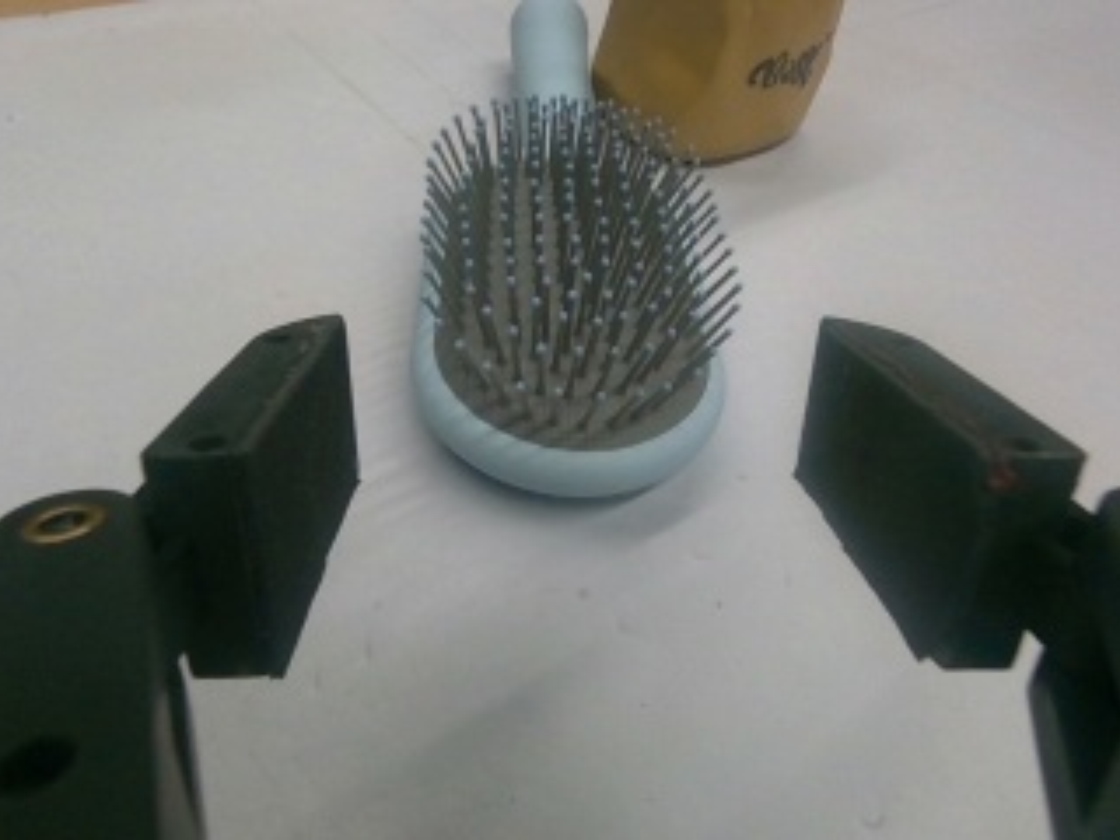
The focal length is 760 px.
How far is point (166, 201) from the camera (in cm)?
22.7
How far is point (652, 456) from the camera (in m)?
0.154
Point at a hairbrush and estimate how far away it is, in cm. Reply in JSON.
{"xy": [582, 288], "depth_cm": 16.0}
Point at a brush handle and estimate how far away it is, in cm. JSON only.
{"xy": [551, 43], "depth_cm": 25.9}
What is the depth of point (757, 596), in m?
0.153
